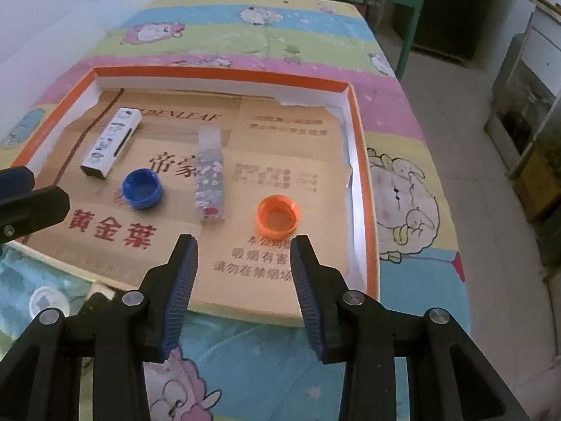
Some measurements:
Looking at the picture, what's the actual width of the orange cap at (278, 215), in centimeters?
3.0 cm
